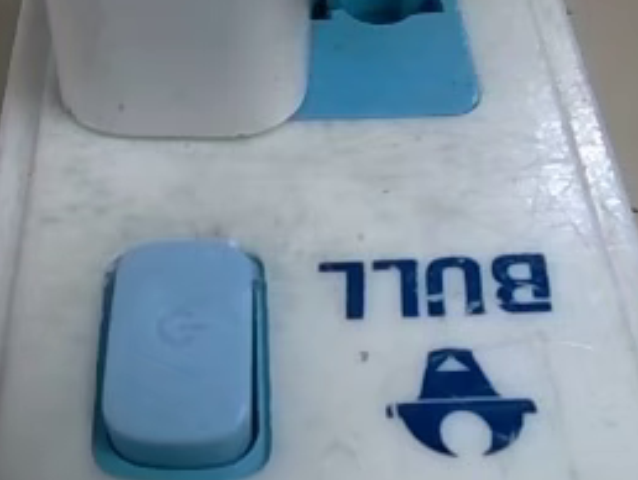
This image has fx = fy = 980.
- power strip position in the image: [325, 379]
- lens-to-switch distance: 7.1 cm.
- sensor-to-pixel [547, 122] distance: 9.4 cm.
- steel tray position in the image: Not in the image.
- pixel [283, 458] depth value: 7.1 cm.
